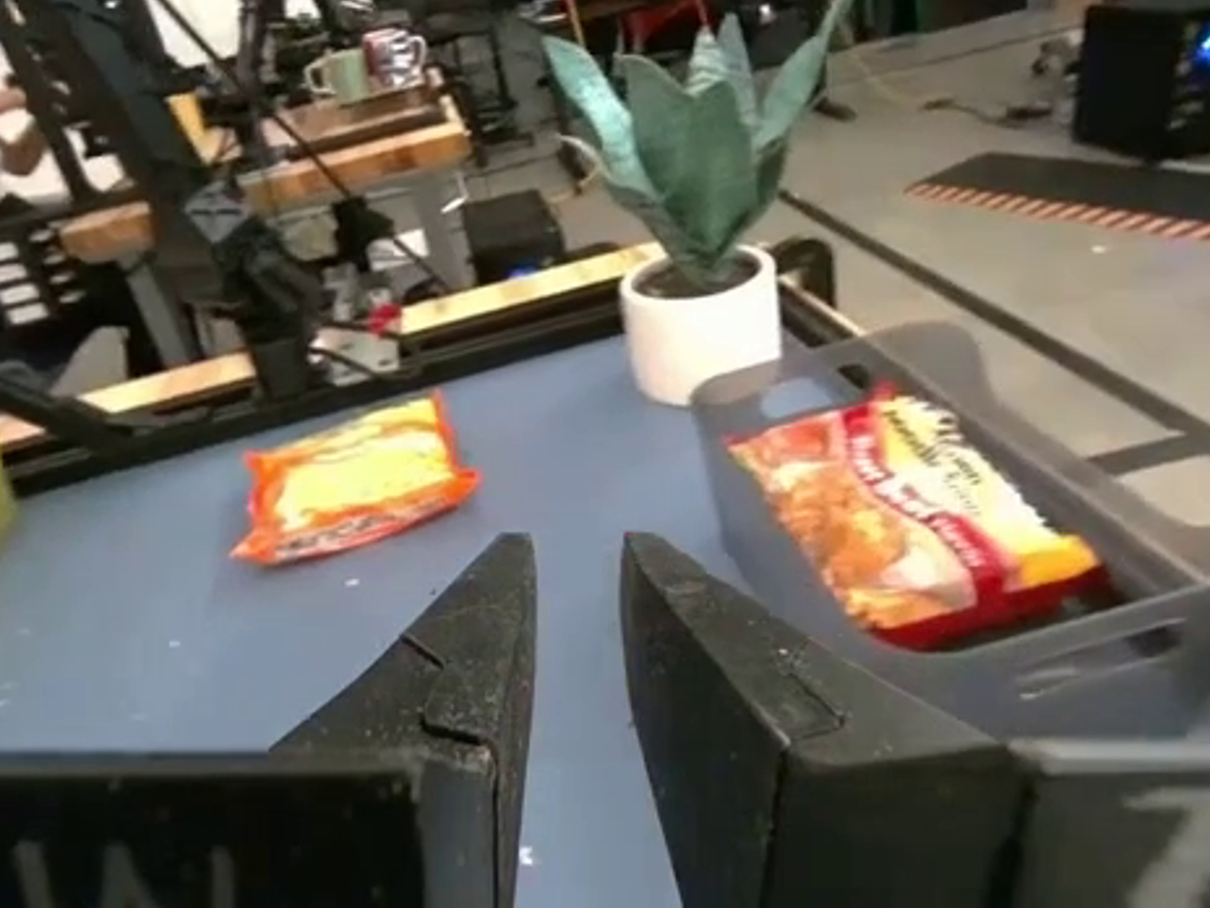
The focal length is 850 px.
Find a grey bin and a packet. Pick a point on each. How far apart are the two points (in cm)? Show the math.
Grey bin: at (1112, 671), depth ≈ 25.5 cm
Packet: at (366, 478), depth ≈ 49.1 cm
Offset across the image ≈ 27.0 cm
Depth offset = 49.1 − 25.5 = 23.6 cm
Straight-line distance = √(offset across the image² + depth offset²) = √(27.0² + 23.6²) = 35.9 cm
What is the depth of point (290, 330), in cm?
61.8
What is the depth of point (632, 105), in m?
0.441
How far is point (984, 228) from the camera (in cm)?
256.1
